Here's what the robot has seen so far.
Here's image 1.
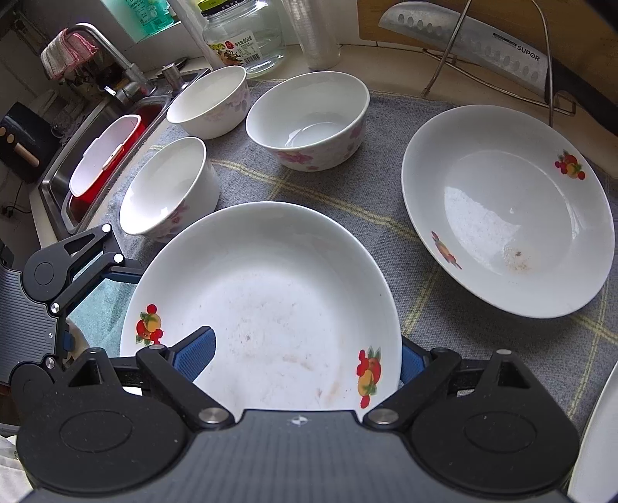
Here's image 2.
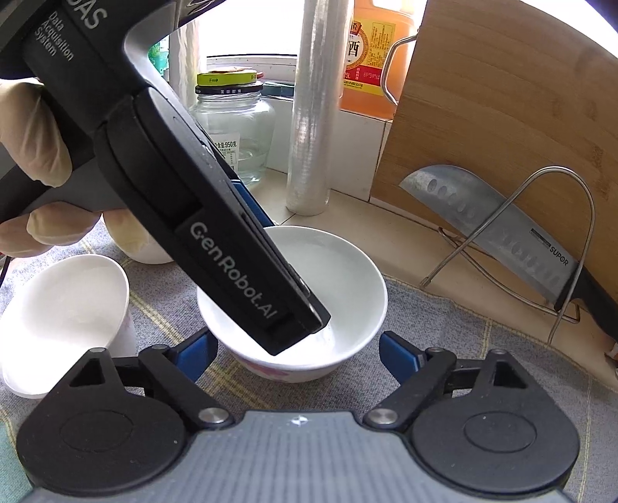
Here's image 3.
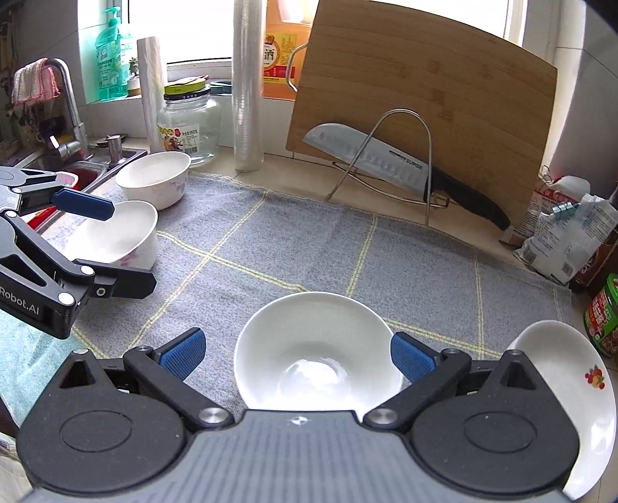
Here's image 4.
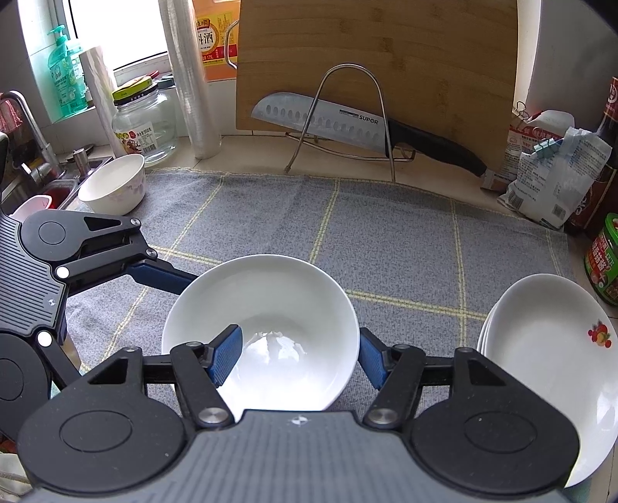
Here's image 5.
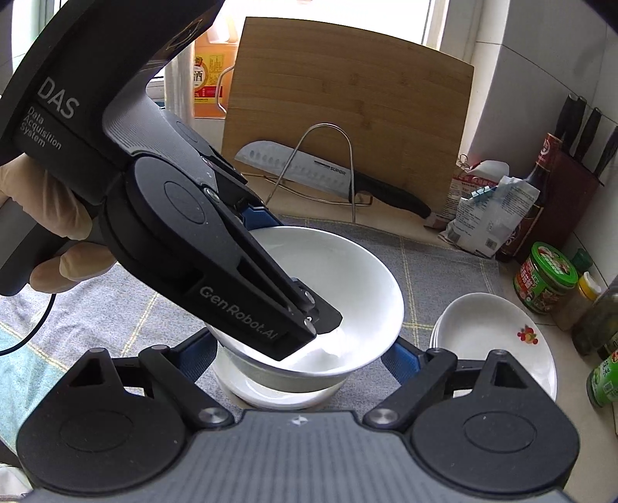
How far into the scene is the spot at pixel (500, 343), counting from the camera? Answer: 27.9 centimetres or so.
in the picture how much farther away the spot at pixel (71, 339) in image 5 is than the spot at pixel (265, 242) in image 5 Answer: It's 6.3 centimetres farther away.
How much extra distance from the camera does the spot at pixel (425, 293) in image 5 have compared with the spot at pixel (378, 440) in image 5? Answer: Approximately 30.7 centimetres.
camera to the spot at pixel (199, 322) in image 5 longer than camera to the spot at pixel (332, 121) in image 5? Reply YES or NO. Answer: NO
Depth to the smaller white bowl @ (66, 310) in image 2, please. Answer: Maybe 16.0 centimetres.
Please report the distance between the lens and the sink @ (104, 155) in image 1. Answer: It's about 50.9 centimetres away.
